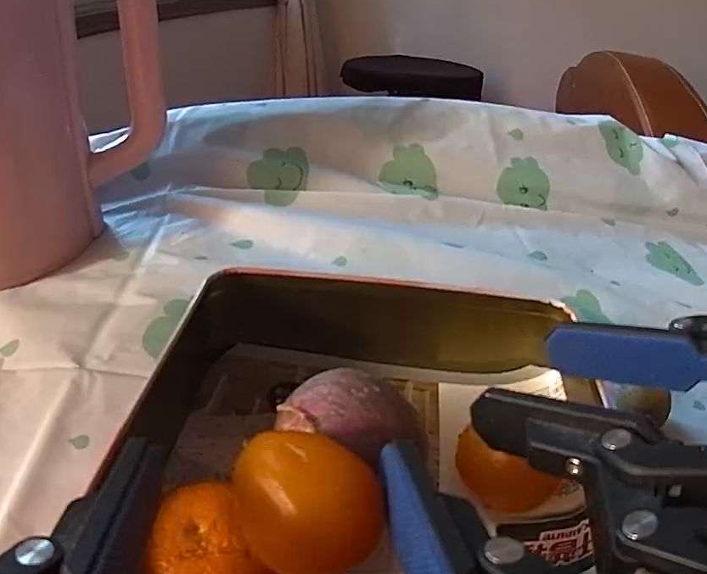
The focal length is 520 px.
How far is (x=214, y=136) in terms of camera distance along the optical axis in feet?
1.223

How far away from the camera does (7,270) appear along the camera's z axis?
0.262m

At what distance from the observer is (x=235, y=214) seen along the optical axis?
1.106 feet

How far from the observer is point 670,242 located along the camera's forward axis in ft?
1.217

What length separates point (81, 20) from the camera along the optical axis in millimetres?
1064

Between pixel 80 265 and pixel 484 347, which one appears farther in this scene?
pixel 80 265

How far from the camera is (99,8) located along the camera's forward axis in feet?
3.853

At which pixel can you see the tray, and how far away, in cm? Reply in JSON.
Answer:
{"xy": [353, 326], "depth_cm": 21.8}

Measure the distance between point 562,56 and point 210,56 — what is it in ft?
5.260

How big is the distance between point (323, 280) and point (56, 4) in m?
0.228

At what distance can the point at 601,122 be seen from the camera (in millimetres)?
428

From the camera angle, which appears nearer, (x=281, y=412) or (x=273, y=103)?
(x=281, y=412)

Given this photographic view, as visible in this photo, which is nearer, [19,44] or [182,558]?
[182,558]

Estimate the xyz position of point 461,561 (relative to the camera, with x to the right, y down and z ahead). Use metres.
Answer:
(0.019, 0.044, 0.075)

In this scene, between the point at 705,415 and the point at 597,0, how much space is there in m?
2.460

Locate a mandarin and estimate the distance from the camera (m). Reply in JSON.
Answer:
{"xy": [200, 554], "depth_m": 0.112}

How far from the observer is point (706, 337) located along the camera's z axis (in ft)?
0.433

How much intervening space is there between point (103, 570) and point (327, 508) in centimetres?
5.2

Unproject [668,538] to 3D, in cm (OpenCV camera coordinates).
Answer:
(5.7, 4.1, 7.0)
